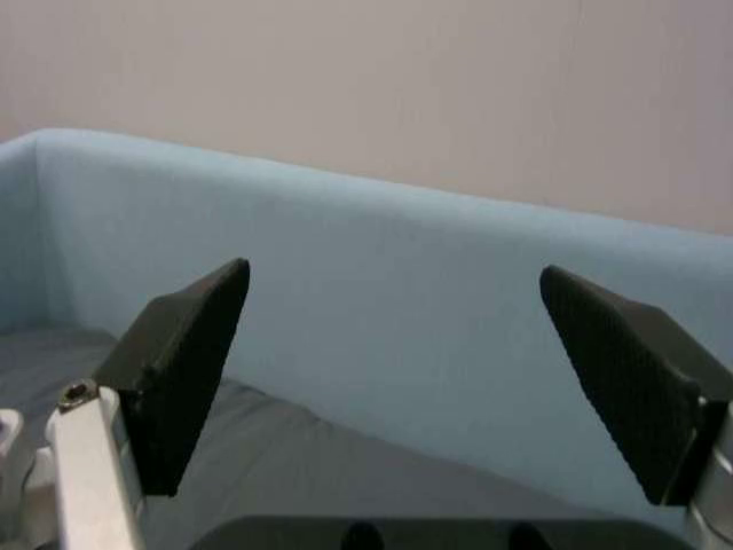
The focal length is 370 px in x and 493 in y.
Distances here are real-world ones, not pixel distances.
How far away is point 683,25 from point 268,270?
793 millimetres

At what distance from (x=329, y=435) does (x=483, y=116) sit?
0.54 metres

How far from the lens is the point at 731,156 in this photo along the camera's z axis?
62.3 cm

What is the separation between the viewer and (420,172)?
2.505ft

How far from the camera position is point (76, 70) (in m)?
0.93

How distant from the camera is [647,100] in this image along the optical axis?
0.64m

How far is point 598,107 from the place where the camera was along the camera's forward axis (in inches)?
26.00

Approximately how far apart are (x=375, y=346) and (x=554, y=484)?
379 mm

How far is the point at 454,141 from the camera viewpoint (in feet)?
2.41

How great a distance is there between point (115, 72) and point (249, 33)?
38.0cm

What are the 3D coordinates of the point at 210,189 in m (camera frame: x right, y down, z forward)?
(-0.316, -0.135, 0.766)

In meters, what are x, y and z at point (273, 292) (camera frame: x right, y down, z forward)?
(-0.186, 0.025, 0.768)

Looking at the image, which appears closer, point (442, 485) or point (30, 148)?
point (442, 485)

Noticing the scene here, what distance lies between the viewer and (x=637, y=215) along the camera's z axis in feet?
2.23

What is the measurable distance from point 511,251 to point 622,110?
28.1 cm

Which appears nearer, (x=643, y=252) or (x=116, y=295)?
(x=643, y=252)

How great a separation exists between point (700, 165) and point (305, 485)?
77.7cm

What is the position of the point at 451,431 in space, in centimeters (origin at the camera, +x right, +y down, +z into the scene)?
(17.1, 22.3, 71.4)

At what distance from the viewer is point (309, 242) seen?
2.382 ft

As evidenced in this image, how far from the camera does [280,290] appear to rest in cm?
76.3
